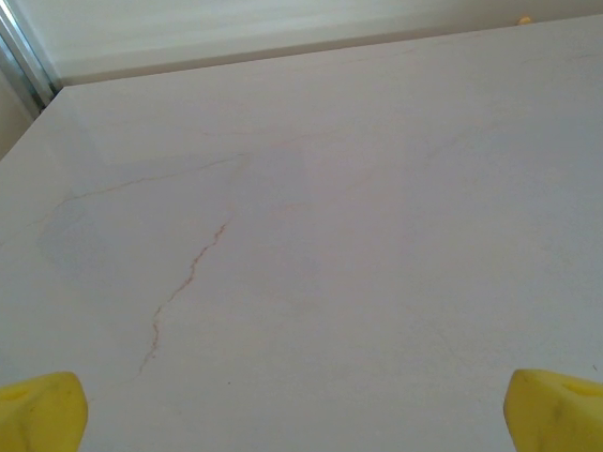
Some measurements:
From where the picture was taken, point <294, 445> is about 155 mm away.
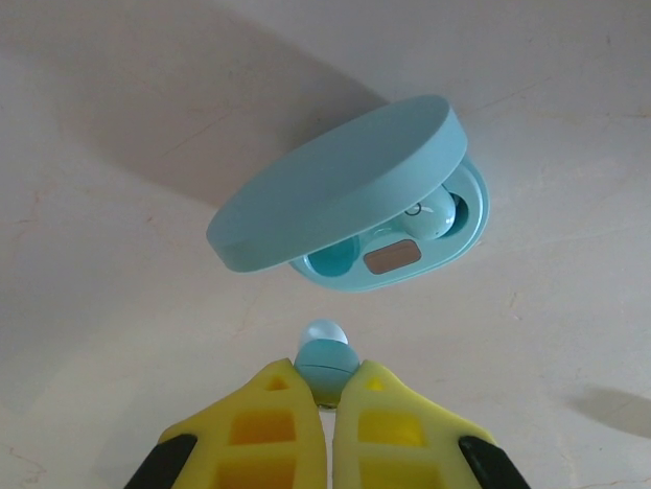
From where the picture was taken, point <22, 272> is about 169 mm away.
